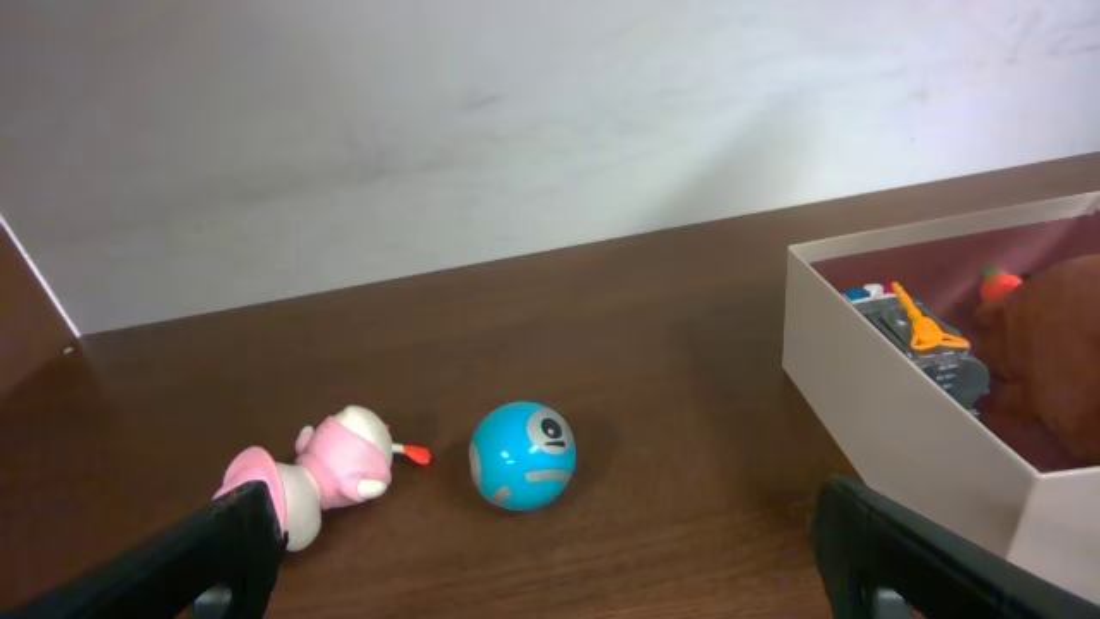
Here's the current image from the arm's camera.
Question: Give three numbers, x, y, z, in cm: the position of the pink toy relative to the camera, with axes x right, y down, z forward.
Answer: -13.3, 10.2, 31.6

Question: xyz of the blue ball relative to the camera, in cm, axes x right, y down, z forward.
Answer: -1.5, 7.5, 28.6

